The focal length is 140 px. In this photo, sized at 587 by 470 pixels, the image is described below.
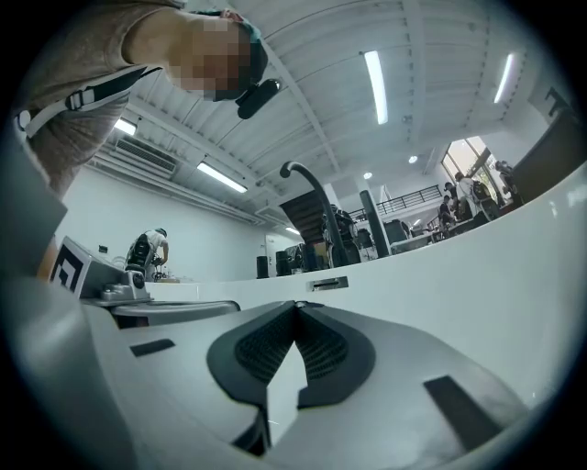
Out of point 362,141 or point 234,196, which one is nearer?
point 362,141

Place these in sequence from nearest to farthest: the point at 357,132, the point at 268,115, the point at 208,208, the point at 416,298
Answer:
1. the point at 416,298
2. the point at 268,115
3. the point at 357,132
4. the point at 208,208

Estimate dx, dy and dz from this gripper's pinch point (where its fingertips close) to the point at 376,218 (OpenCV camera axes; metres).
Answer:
(0.222, -0.090, 0.222)

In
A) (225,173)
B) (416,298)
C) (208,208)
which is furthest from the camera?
(208,208)

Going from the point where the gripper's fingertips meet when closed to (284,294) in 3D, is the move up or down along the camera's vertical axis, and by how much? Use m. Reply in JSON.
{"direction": "down", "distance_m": 0.128}

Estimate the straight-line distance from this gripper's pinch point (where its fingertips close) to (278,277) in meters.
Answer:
0.323

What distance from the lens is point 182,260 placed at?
256.2 cm

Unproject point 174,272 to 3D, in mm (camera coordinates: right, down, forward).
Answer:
(-2540, 849, 2355)

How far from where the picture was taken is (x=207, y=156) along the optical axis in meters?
2.248

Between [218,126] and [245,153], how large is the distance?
74.1cm

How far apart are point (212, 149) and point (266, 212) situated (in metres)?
2.672

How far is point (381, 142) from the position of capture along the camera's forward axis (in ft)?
7.816

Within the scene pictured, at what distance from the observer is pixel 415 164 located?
10.542ft

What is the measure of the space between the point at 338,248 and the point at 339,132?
107.91 inches

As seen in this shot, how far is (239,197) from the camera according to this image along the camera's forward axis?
3737 millimetres

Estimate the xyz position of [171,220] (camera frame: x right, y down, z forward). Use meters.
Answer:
(-2.761, -0.264, 2.536)

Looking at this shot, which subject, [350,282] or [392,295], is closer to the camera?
[392,295]

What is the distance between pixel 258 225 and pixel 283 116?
12.247ft

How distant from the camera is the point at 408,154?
2259 millimetres

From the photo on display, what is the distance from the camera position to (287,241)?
233.75 inches

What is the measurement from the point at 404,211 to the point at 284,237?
546.5 centimetres

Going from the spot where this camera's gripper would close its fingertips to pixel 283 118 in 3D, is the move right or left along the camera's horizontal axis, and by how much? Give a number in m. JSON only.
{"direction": "left", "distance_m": 0.155}

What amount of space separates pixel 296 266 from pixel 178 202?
314.6 cm

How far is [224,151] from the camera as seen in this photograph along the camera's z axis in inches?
88.14

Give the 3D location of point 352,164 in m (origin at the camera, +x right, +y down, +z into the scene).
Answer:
(1.345, -1.548, 2.846)

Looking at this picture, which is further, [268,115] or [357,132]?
[357,132]

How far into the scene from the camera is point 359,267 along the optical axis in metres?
0.299
